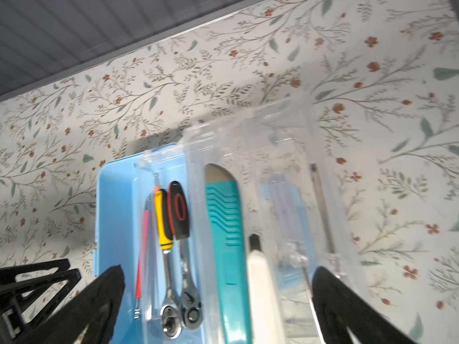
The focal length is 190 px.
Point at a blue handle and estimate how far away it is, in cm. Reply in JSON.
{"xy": [222, 192], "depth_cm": 18.2}
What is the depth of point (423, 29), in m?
0.27
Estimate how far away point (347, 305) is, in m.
0.07
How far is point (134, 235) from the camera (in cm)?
33.7
